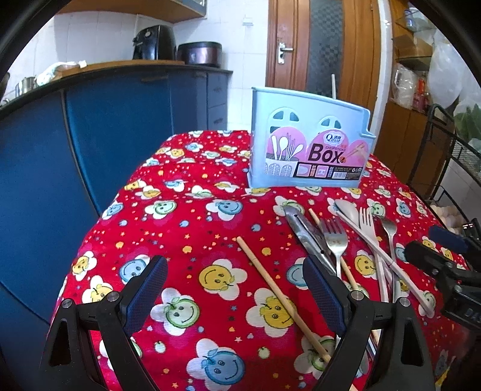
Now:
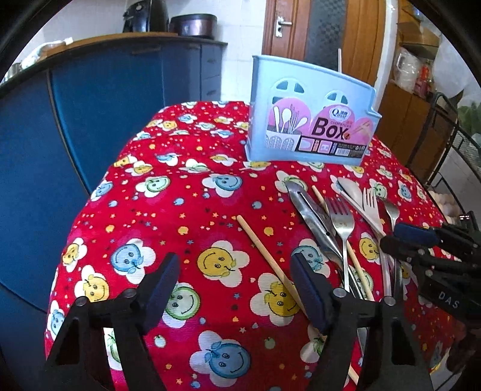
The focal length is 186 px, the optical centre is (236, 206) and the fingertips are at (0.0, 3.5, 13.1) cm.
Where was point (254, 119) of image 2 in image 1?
[254, 148]
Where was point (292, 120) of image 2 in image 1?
[289, 147]
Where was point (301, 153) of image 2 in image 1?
[299, 178]
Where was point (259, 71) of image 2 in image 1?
[257, 102]
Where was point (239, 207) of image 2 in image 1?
[239, 229]
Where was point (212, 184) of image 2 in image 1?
[215, 208]
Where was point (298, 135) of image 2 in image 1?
[295, 161]
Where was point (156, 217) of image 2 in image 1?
[163, 237]
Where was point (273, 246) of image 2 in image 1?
[270, 264]
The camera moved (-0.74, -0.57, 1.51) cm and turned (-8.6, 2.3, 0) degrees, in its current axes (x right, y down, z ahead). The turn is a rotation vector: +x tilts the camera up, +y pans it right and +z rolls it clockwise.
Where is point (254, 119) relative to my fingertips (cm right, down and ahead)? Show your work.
Match in image 1: (254, 148)
Lens distortion: small
With the camera's turn undone = (254, 148) rotated by (8.6, -2.3, 0) degrees = (247, 116)
Disparity in x = 247 − 254 = -7 px, too small to triangulate
Depth ≈ 20.3 cm
Right of the camera ≈ 2.1 cm
Down from the camera ≈ -10.2 cm
Offset = (right, down, depth) − fingertips = (2.1, -10.2, 20.3) − (0.0, 3.5, 13.1) = (2.1, -13.7, 7.2) cm
Between the fingers? no
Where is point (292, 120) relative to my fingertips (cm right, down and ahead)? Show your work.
Match in image 1: (289, 147)
Lens distortion: too large to triangulate
Depth ≈ 19.2 cm
Right of the camera ≈ 6.5 cm
Down from the camera ≈ -9.9 cm
Offset = (right, down, depth) − fingertips = (6.5, -9.9, 19.2) − (0.0, 3.5, 13.1) = (6.5, -13.4, 6.1) cm
Between the fingers? no
